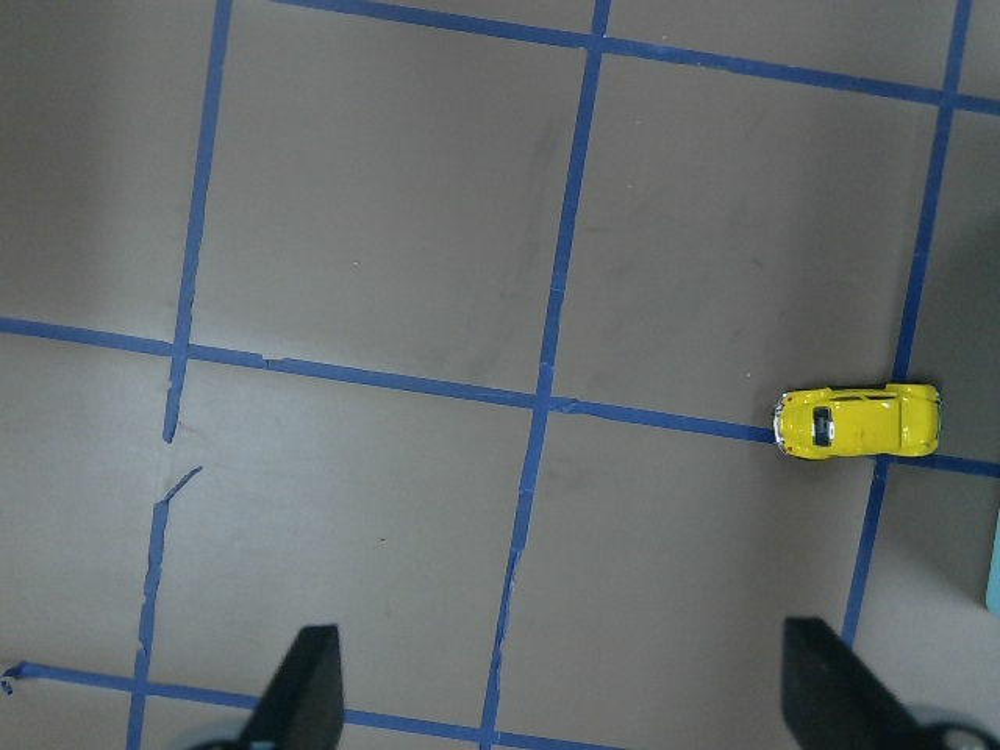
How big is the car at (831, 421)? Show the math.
Actual span ≈ 10.4 cm
Opposite edges: (773, 423), (939, 418)
Span in the image = √((939 - 773)² + (423 - 418)²) = 166 px
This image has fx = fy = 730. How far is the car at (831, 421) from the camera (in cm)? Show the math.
Depth = focal length · actual span / span in the image = 730 · 10.4 / 166 = 45.7 cm
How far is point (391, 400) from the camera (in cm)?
49.5
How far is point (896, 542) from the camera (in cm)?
50.7
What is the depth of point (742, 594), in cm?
50.8
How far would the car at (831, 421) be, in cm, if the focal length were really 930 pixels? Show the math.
Depth = focal length · actual span / span in the image = 930 · 10.4 / 166 = 58.3 cm
